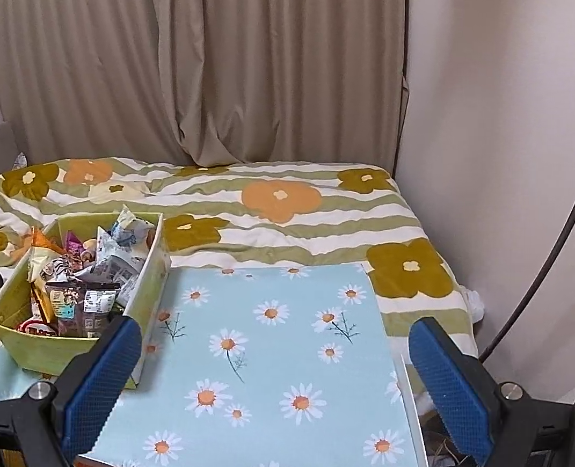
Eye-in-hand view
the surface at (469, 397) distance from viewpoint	0.08 meters
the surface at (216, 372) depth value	0.45 meters
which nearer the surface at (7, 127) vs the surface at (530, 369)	the surface at (530, 369)
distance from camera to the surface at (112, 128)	1.48 meters
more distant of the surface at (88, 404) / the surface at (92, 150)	the surface at (92, 150)
